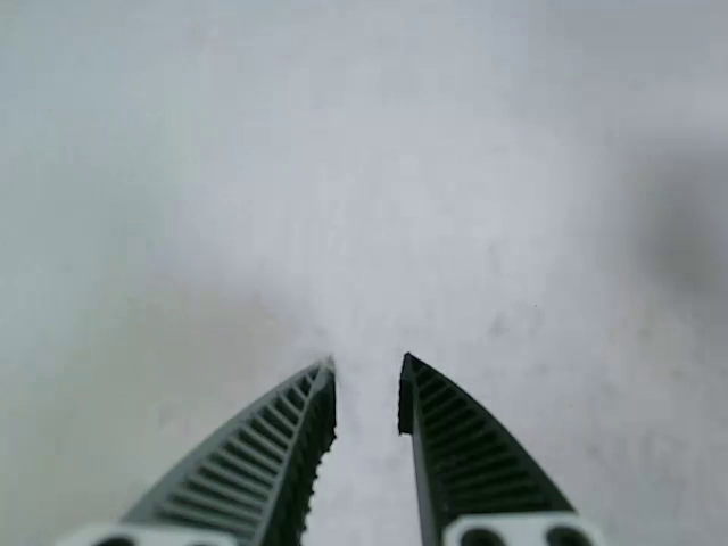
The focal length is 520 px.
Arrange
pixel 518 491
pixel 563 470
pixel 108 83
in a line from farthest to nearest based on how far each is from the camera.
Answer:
pixel 108 83, pixel 563 470, pixel 518 491

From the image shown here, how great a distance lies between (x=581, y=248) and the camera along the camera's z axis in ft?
0.66

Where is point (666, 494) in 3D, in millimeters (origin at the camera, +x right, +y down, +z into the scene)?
(109, 79, 180)

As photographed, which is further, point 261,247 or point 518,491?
point 261,247

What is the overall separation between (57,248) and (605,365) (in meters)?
0.22

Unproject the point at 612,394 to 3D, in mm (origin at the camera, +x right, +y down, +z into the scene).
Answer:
(94, 46, 188)

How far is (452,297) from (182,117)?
0.14 m

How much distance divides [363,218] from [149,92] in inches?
4.38

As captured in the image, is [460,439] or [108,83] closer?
[460,439]

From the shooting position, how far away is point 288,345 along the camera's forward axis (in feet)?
0.65

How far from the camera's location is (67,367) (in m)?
0.20

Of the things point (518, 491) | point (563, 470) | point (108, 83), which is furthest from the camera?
point (108, 83)

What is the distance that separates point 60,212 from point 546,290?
19.9 centimetres

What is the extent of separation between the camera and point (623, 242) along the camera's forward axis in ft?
0.66

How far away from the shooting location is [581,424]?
18.6cm

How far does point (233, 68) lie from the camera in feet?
0.75

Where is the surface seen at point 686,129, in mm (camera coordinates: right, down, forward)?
(137, -56, 212)

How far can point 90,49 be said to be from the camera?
23.6cm

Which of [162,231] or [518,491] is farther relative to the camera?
[162,231]

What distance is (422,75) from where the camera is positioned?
224 mm

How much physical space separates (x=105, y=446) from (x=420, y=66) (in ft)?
0.65

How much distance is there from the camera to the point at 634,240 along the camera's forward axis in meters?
0.20

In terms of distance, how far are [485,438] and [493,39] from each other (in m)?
0.19
